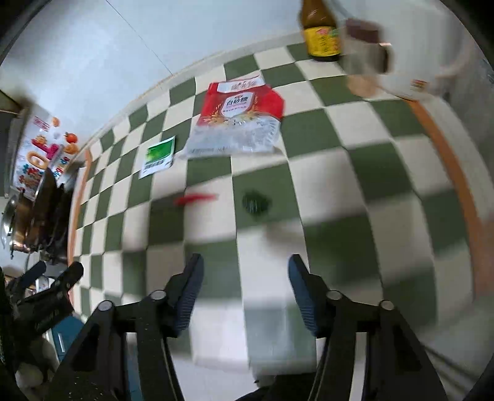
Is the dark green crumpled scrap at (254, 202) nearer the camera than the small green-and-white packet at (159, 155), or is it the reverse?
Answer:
The dark green crumpled scrap
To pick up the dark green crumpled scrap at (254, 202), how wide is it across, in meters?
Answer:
0.036 metres
